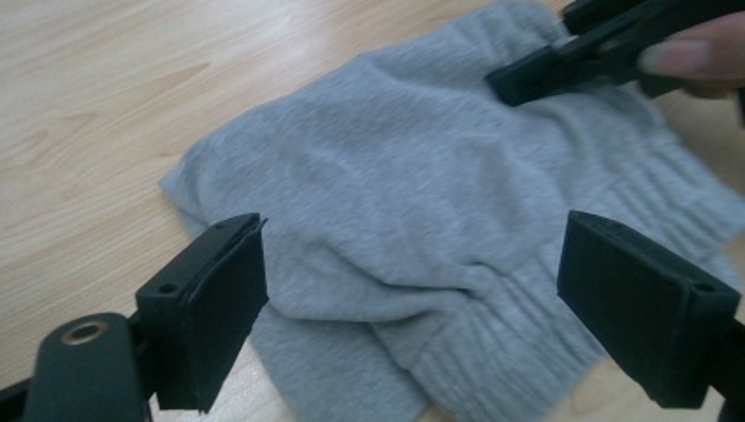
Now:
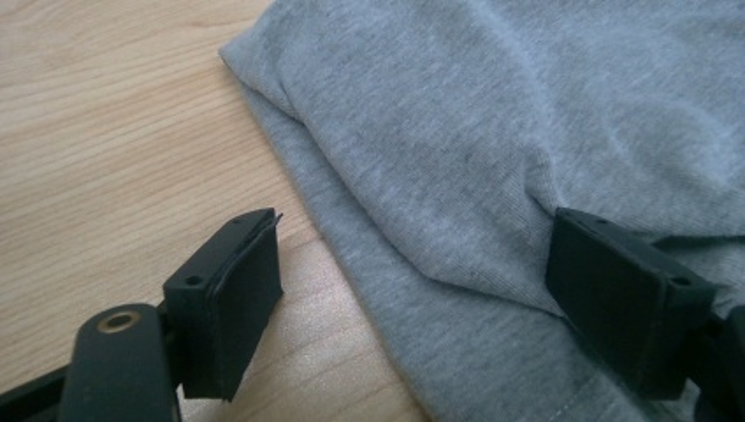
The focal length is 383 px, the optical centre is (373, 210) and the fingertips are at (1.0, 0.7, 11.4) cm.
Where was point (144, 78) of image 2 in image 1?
[130, 199]
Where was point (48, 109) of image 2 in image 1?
[67, 229]
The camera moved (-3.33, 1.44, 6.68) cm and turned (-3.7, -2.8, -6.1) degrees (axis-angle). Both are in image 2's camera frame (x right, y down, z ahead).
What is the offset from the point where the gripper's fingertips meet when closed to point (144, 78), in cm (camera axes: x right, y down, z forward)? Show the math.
Match in image 1: (130, 199)
Lens distortion: small
Without the rotation = (130, 199) rotated by (3.7, 2.8, 6.1) degrees = (158, 151)
Disparity in y = 151 - 78 = 73 px
Pixels from centre = 151 - 210 = -59 px
Depth = (focal length * move down - pixels from centre * move ahead) / disparity = (383 * 1.44 - (-59) * 6.68) / 73 = (551.52 - (-394.12)) / 73 = 945.64 / 73 = 13.0 cm
Right of the camera ~ -7.9 cm
Down from the camera ~ -4.6 cm
From the fingertips = (right, down, depth) - fingertips = (-7.9, -4.6, 13.0) - (1.0, 0.7, 11.4) = (-8.9, -5.3, 1.6) cm
If I closed now, would that point be between the fingertips? no
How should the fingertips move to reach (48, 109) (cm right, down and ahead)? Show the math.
Match in image 1: (67, 229)
Lens distortion: small
Without the rotation = (67, 229) rotated by (3.7, 2.8, 6.1) degrees = (97, 174)
Disparity in y = 174 - 109 = 65 px
Pixels from centre = 174 - 210 = -36 px
Depth = (focal length * move down - pixels from centre * move ahead) / disparity = (383 * 1.44 - (-36) * 6.68) / 65 = (551.52 - (-240.48)) / 65 = 792 / 65 = 12.2 cm
Right of the camera ~ -10.5 cm
Down from the camera ~ -3.3 cm
From the fingertips = (right, down, depth) - fingertips = (-10.5, -3.3, 12.2) - (1.0, 0.7, 11.4) = (-11.5, -4.0, 0.8) cm
If I closed now, would that point be between the fingertips? no
